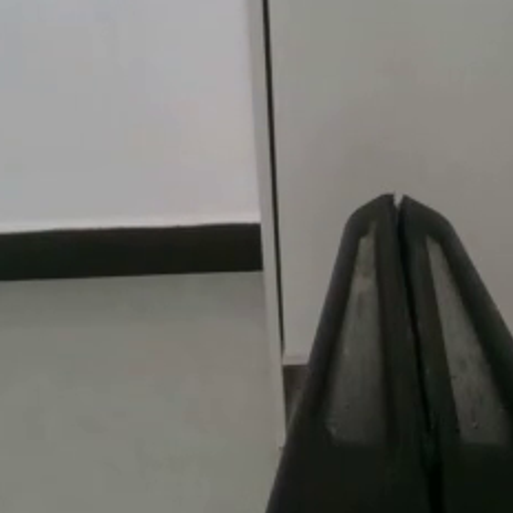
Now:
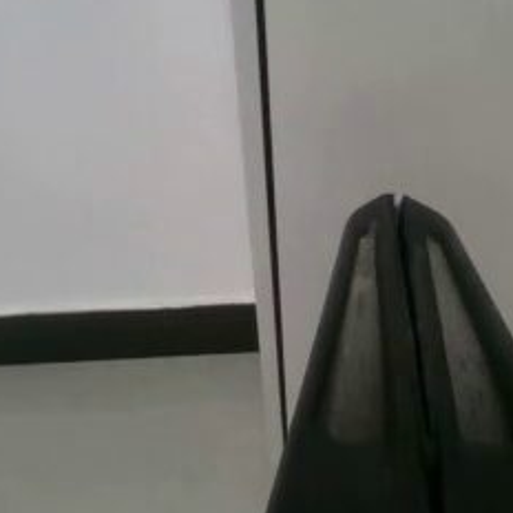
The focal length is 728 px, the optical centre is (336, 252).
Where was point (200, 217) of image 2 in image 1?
[208, 140]
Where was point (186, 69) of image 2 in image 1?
[199, 4]
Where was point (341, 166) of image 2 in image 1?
[327, 31]
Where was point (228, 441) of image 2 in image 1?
[233, 338]
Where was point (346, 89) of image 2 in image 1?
out of view
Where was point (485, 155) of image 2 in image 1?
[434, 25]
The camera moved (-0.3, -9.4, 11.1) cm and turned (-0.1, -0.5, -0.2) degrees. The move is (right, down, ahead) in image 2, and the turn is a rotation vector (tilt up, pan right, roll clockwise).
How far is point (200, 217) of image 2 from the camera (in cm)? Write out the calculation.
Match in image 1: (208, 140)
Lens distortion: small
With the camera's turn undone = (208, 140) rotated by (0.1, 0.5, 0.2) degrees = (215, 138)
Shift in y = 138 - 217 = -79 px
Pixels from centre = 138 - 252 = -114 px
Depth = (focal length * move down - pixels from centre * move ahead) / shift = (728 * (-9.4) - (-114) * 11.1) / (-79) = (-6843.2 - (-1265.4)) / (-79) = -5577.8 / (-79) = 70.6 cm
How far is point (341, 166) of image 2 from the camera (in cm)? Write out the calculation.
Match in image 1: (327, 31)
Lens distortion: small
With the camera's turn undone = (327, 31) rotated by (0.1, 0.5, 0.2) degrees = (334, 30)
Shift in y = 30 - 166 = -136 px
Pixels from centre = 30 - 252 = -222 px
Depth = (focal length * move down - pixels from centre * move ahead) / shift = (728 * (-9.4) - (-222) * 11.1) / (-136) = (-6843.2 - (-2464.2)) / (-136) = -4379 / (-136) = 32.2 cm
